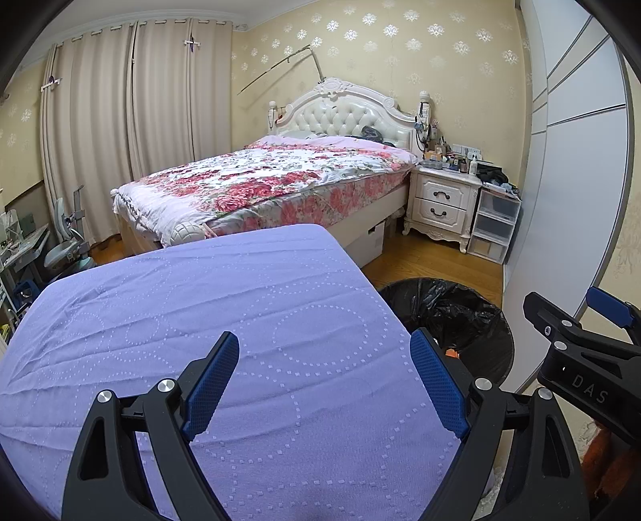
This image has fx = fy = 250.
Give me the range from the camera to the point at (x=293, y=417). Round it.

7 in

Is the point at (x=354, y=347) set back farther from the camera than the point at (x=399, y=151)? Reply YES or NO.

NO

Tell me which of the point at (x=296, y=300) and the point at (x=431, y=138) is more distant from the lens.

The point at (x=431, y=138)

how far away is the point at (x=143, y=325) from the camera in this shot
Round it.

10 in

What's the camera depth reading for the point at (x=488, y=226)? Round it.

59 in

